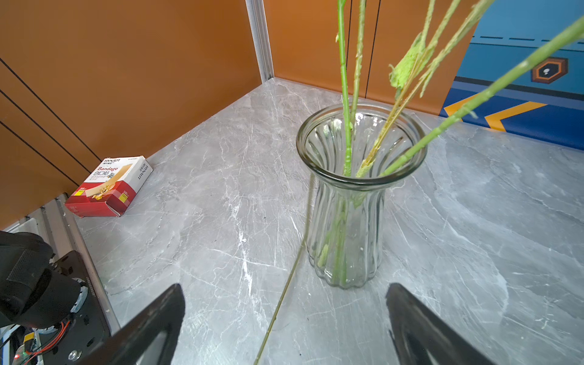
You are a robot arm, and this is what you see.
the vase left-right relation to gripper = right
